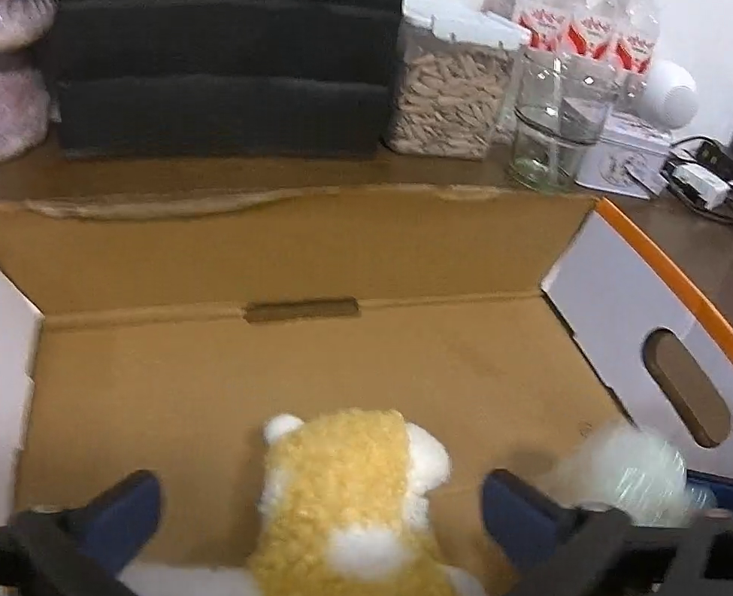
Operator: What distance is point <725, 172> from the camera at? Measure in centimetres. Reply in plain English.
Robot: Roughly 61.7 cm from the viewpoint.
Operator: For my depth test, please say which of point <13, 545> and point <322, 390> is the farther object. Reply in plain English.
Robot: Point <322, 390> is further away.
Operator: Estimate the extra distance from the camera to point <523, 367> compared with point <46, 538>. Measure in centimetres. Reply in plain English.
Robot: Depth difference is 21.3 cm.
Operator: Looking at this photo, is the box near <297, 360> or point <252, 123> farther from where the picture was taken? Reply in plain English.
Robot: The more distant is point <252, 123>.
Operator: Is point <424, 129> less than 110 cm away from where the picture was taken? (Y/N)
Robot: Y
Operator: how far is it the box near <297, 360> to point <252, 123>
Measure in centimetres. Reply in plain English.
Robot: They're about 23.6 cm apart.
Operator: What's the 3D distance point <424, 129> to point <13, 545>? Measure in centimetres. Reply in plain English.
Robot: 44.9 cm
